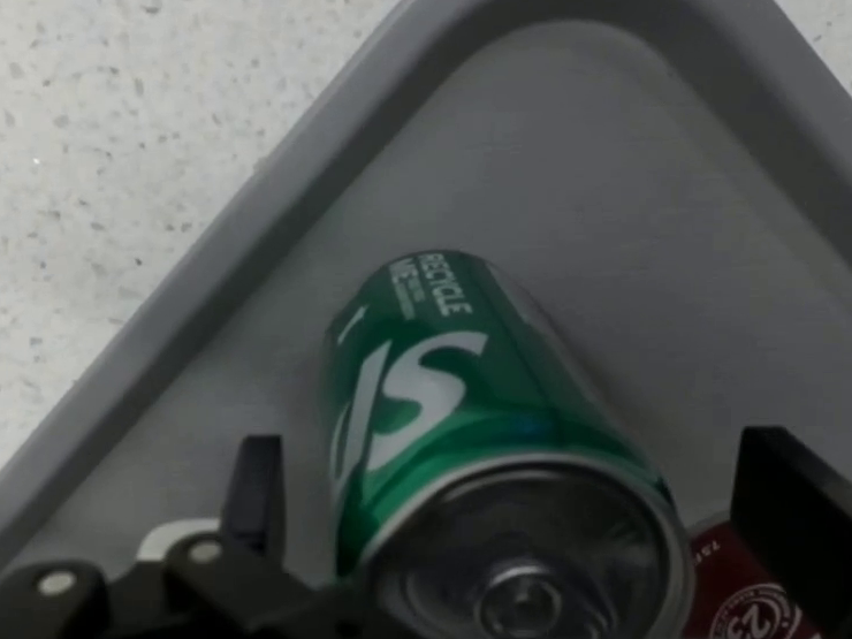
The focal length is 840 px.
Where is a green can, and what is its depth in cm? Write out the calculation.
Position in the image: (510, 537)
Edge pixels: (329, 463), (626, 438)
Apparent size = √((626 − 329)² + (463 − 438)²) = 298 px
True size ≈ 5.1 cm
Depth = focal length × true size ÷ apparent size = 840 × 5.1 ÷ 298 = 14.4 cm
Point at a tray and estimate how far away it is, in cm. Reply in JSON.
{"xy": [587, 122], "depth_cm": 20.4}
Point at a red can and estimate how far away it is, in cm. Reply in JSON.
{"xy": [745, 614], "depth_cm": 22.0}
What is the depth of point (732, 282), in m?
0.222
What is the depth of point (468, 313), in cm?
16.7
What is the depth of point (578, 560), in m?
0.133
